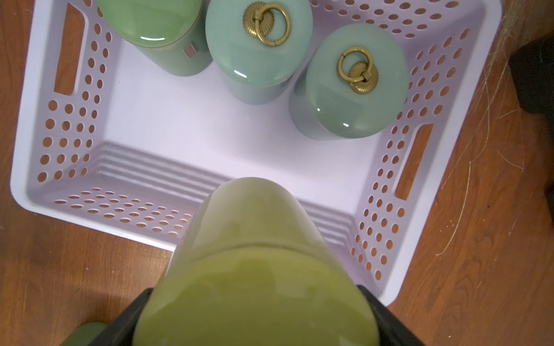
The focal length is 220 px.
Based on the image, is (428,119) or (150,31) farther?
(428,119)

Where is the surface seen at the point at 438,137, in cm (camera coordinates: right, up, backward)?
(13.1, 2.7, -19.4)

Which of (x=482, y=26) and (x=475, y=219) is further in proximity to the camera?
(x=475, y=219)

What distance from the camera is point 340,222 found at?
0.27m

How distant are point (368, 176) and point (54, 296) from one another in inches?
16.29

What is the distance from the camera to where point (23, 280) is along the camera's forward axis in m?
0.23

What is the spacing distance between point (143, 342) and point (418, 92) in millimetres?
273

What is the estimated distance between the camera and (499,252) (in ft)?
1.00

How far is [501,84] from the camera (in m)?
0.28

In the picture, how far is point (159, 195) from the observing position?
0.802 ft

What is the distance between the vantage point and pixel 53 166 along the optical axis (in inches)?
6.89

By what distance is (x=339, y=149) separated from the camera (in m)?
0.26

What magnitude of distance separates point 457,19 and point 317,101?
143 millimetres

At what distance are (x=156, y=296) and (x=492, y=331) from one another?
1.454ft

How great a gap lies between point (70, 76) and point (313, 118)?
26.8cm

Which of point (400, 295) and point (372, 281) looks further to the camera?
point (400, 295)

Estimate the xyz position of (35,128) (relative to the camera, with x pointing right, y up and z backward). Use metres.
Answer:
(-0.193, 0.033, -0.154)

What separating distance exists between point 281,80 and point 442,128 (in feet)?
0.45

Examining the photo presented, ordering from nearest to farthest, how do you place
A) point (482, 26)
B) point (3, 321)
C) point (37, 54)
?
point (37, 54)
point (482, 26)
point (3, 321)

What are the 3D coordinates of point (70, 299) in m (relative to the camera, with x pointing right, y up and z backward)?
(-0.262, -0.151, -0.245)

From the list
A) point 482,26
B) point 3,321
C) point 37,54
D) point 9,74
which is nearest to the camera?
point 37,54

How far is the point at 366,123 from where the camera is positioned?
0.578ft

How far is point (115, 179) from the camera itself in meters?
0.24
